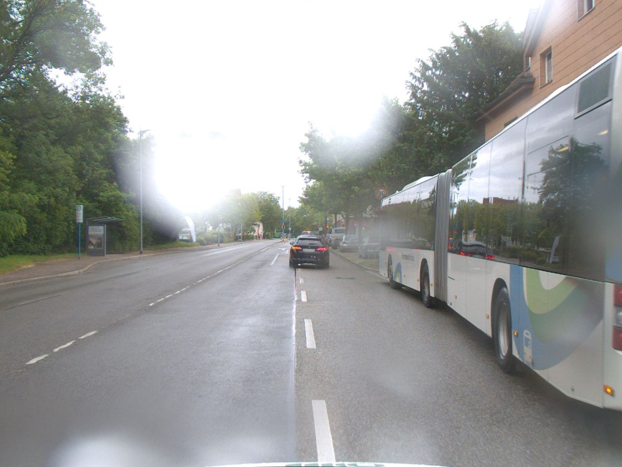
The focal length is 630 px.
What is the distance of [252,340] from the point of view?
28.5ft

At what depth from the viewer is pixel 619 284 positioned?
4.14 meters

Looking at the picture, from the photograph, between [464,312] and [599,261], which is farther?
[464,312]

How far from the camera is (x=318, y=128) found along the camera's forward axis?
46117 mm

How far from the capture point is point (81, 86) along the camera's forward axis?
40968 millimetres

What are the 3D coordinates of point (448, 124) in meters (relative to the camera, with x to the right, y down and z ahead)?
(6.69, -5.03, 30.57)

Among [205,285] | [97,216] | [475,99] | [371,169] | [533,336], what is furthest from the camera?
[97,216]

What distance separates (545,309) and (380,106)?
96.5ft

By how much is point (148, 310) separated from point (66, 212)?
36748mm

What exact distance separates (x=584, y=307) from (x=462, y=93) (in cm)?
2550

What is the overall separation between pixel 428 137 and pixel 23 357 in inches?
945

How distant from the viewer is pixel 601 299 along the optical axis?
4327mm

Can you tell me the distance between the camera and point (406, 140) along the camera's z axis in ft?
100

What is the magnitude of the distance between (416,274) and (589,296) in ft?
34.7

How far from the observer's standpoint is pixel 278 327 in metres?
10.1

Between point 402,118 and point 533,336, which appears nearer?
point 533,336

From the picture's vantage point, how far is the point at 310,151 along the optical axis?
46.1 metres

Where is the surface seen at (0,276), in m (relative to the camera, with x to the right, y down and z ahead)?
(-11.16, 1.48, 22.43)

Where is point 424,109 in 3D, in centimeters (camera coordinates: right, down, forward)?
(518, -540, 2876)

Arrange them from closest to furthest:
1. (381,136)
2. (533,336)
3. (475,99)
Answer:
(533,336) < (475,99) < (381,136)

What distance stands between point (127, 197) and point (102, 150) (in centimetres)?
570

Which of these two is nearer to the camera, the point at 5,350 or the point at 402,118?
the point at 5,350

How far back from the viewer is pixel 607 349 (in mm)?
4291
